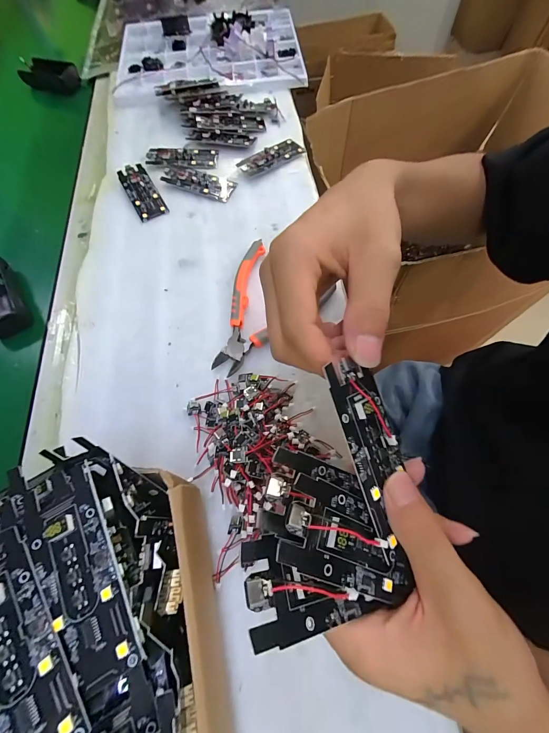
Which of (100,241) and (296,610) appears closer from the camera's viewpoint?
(296,610)

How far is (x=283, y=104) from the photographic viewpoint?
1.616 feet

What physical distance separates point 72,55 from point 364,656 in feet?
7.17

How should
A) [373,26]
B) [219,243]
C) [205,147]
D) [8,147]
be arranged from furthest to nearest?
[373,26] → [8,147] → [205,147] → [219,243]

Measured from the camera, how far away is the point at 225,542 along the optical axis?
0.24 meters

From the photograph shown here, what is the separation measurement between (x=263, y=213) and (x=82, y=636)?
0.41 meters

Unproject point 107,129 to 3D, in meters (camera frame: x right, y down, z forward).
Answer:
(-0.263, -0.372, 0.476)

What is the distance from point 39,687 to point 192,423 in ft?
0.57

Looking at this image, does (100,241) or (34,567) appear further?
(100,241)

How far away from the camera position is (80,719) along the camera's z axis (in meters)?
0.13

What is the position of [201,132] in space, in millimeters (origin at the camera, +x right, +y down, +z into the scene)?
(-110, -351, 455)

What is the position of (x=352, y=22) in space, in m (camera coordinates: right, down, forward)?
(0.315, -1.391, 1.228)

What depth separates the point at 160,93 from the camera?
478 mm

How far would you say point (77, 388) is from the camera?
1.001ft

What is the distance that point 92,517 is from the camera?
163 mm

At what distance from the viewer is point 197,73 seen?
534 mm

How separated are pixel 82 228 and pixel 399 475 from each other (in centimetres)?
47.5

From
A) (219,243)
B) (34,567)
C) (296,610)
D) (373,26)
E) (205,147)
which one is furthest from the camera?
(373,26)

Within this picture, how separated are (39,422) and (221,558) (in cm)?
22.1

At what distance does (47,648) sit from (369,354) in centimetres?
20.3

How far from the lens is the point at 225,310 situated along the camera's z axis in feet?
1.11

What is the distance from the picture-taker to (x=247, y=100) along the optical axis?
1.611ft
